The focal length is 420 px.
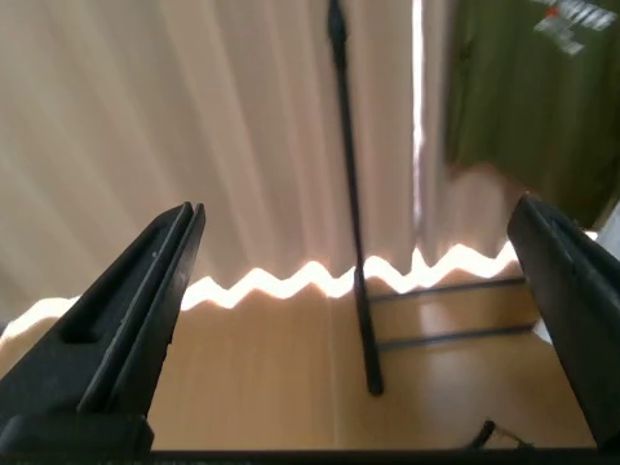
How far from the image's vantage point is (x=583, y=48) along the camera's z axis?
649 mm

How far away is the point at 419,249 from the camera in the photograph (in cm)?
128.1

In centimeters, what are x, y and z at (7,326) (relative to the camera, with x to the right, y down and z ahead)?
(-104.5, 32.4, 145.2)

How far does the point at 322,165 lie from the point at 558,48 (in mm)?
564

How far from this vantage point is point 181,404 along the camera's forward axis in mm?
1155

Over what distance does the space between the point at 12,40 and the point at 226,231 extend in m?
0.655

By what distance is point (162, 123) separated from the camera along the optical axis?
98.2 centimetres

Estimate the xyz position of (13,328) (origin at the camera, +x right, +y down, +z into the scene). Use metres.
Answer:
(-1.021, 0.332, 1.449)

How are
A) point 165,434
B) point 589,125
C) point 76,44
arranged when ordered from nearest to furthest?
point 589,125, point 76,44, point 165,434

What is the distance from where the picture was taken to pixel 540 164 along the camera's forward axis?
84.8 centimetres

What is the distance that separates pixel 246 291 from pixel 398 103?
0.782m

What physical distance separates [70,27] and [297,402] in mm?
1009

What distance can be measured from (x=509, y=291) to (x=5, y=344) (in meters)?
1.639

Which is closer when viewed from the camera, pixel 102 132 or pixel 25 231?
pixel 102 132

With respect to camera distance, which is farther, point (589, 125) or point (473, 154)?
point (473, 154)

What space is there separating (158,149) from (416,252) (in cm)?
79.4

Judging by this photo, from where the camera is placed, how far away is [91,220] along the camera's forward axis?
1213 millimetres

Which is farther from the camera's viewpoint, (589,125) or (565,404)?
(565,404)

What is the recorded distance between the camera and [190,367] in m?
1.236

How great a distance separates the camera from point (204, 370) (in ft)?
4.017

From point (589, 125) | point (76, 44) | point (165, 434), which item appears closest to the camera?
point (589, 125)

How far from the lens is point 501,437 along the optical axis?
96.6 centimetres

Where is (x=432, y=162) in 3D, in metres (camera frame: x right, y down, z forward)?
(0.307, -0.178, 1.042)
